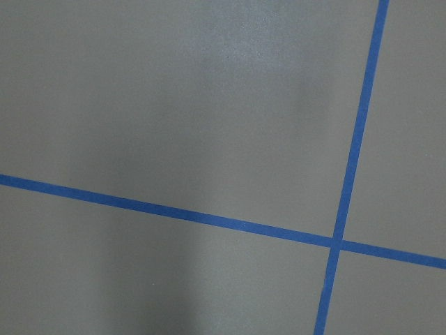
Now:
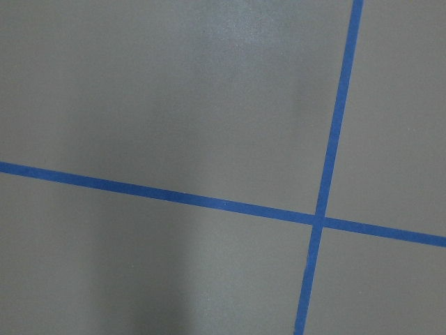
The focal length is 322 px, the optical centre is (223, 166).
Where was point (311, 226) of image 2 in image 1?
[328, 249]
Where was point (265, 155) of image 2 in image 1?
[284, 177]
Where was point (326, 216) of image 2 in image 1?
[344, 238]
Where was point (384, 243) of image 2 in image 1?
[401, 267]
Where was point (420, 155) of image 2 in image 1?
[438, 180]
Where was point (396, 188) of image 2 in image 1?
[414, 212]
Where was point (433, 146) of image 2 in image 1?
out of view
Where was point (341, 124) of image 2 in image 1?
[360, 148]
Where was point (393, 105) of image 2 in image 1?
[412, 130]
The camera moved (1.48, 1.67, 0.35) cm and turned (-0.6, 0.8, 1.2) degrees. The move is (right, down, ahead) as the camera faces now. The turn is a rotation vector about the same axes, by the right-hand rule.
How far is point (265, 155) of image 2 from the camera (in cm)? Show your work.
Match in image 1: (284, 177)
Lens distortion: small
With the camera's turn undone = (284, 177) rotated by (0.6, -0.8, -1.2) degrees = (280, 172)
Shift in y = 172 − 155 = 17 px
Pixels from centre = 172 − 166 = 6 px
Depth = (focal length × move down − pixels from centre × move ahead) ÷ shift = (322 × 1.67 − 6 × 0.35) ÷ 17 = (537.74 − 2.1) ÷ 17 = 535.64 ÷ 17 = 31.5 cm
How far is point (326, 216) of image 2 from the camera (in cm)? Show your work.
Match in image 1: (344, 238)
Lens distortion: small
With the camera's turn undone = (344, 238) rotated by (0.6, -0.8, -1.2) degrees = (340, 232)
Shift in y = 232 − 216 = 16 px
Pixels from centre = 232 − 166 = 66 px
Depth = (focal length × move down − pixels from centre × move ahead) ÷ shift = (322 × 1.67 − 66 × 0.35) ÷ 16 = (537.74 − 23.1) ÷ 16 = 514.64 ÷ 16 = 32.2 cm
